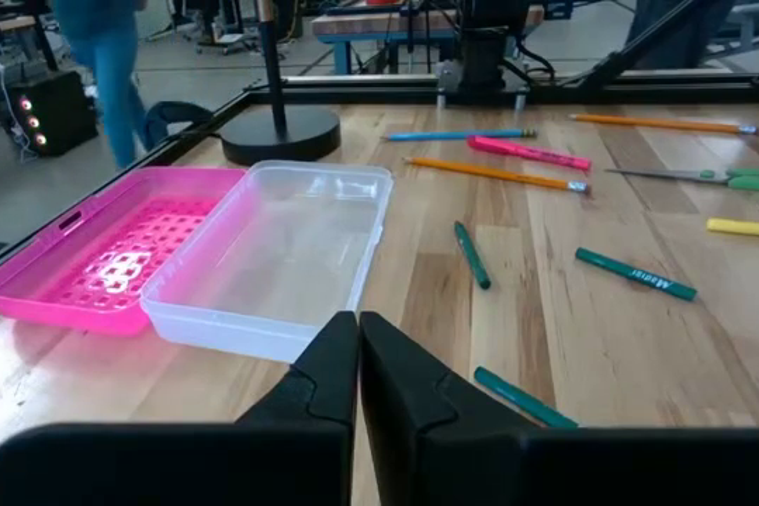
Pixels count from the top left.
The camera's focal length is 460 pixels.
Q: Question for the scene: gripper goes 30 cm ahead in its facing direction — is the green crayon @ (619, 267) still beyond it?
A. No B. Yes
A: A.
Q: Q: Based on the wrist camera image, which vertical direction must the end effector shift to point directly at the teal pencil @ (553, 415)?
A. down B. up
A: A.
Q: Do I correct left or right to get aligned with the teal pencil @ (553, 415)?
A. left B. right
A: B.
